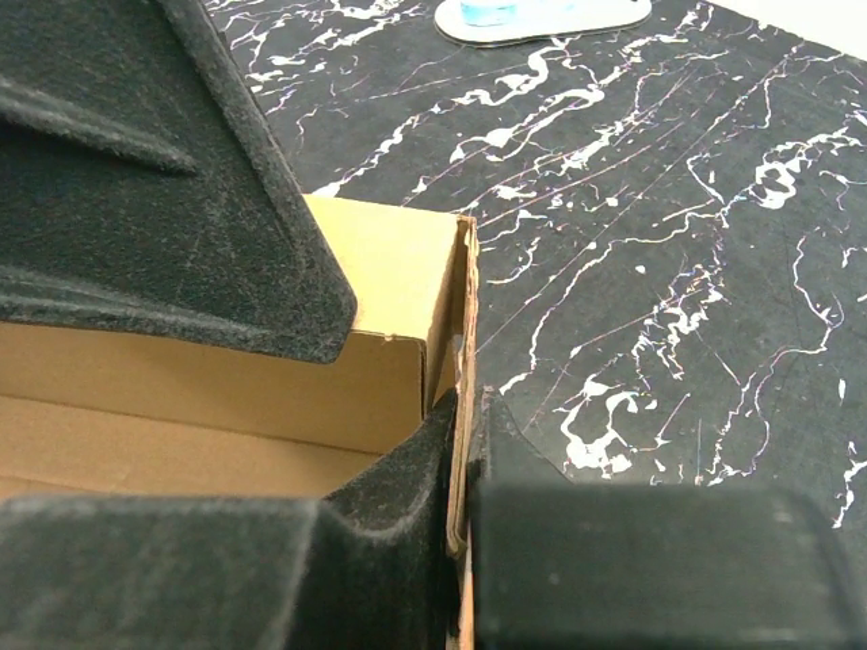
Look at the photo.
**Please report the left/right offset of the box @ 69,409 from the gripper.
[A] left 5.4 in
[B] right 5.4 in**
A

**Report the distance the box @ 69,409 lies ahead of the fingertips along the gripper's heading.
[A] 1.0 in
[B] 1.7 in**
A

